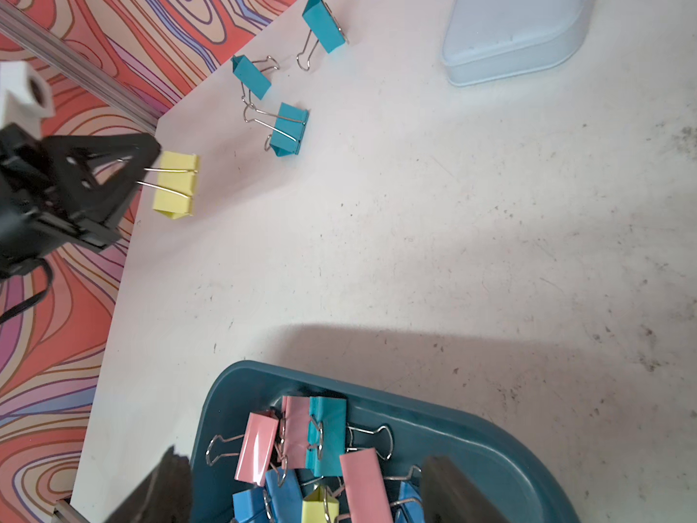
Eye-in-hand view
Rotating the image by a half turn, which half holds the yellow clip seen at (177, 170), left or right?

right

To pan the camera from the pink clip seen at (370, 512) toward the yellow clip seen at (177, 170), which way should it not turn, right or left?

right

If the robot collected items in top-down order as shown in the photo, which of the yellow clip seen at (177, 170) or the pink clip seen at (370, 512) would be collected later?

the pink clip

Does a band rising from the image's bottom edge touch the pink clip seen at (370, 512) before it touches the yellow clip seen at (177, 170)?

yes

